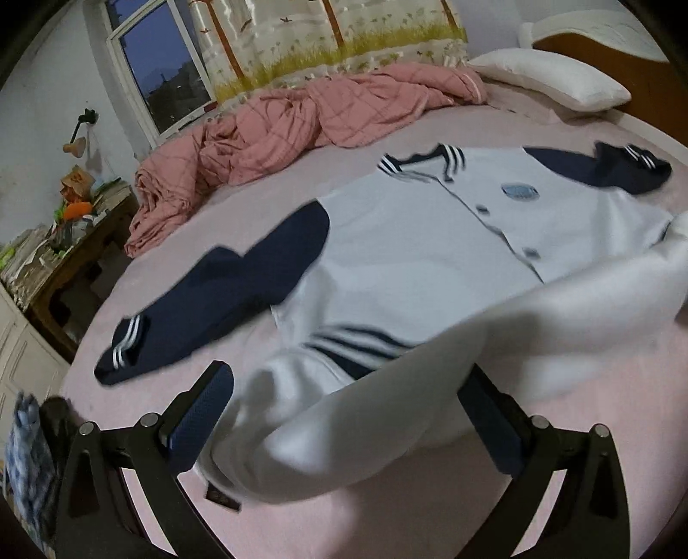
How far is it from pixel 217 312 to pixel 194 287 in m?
0.130

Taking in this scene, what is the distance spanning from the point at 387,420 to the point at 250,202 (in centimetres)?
67.3

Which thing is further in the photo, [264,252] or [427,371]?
[264,252]

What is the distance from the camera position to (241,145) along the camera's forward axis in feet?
2.654

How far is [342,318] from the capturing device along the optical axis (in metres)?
0.252

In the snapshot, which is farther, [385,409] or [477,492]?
[477,492]

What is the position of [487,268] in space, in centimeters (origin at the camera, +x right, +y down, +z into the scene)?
(15.0, -1.9, 24.4)

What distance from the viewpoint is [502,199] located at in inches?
12.80

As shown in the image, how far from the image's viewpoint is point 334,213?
0.436 meters

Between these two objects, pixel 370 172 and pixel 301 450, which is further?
pixel 370 172

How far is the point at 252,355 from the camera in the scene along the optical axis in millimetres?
263

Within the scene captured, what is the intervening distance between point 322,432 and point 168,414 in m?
0.056

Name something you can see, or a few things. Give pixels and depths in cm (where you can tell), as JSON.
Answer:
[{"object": "pink bed", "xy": [655, 444]}, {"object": "white jacket", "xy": [430, 241], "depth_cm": 30.6}]

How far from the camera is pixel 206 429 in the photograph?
74 millimetres

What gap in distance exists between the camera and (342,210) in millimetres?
434

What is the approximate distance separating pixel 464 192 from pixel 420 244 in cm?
14.5

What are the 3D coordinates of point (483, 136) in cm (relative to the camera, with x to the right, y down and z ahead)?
(36.4, -38.8, 53.2)

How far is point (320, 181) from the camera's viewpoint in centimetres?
58.0
